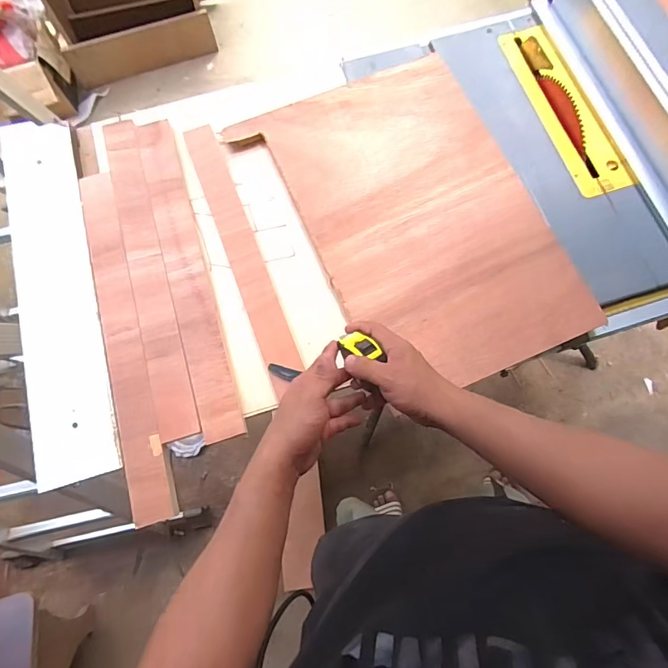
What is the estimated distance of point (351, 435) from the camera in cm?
138.6

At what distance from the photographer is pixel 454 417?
42.9 centimetres

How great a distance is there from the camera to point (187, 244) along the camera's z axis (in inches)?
26.14

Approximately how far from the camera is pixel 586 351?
145.0 cm

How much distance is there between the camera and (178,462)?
1.436m

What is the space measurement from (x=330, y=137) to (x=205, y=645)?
0.674m

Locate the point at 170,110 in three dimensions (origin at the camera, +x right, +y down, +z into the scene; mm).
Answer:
(-281, -386, 749)

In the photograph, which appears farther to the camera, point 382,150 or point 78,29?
point 78,29

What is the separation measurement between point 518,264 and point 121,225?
59.7 centimetres

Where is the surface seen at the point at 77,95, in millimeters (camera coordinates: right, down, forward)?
(-1098, -1024, 1863)

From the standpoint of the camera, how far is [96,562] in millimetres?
1338

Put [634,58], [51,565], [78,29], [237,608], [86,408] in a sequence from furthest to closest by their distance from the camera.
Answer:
[78,29]
[51,565]
[634,58]
[86,408]
[237,608]

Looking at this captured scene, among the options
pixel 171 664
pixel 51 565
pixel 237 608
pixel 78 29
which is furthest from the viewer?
pixel 78 29

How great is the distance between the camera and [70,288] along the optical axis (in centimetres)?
64.4

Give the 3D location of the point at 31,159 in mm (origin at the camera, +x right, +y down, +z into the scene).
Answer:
(-495, -286, 712)

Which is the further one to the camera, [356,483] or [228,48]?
[228,48]

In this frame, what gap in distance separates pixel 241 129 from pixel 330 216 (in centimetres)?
22.7

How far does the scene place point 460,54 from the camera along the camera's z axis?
0.785 meters

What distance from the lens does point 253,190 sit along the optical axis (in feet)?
2.328

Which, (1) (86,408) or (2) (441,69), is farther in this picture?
(2) (441,69)

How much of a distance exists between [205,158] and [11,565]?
1.471 m

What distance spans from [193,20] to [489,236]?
73.69 inches

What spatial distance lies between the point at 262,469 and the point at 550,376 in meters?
1.310
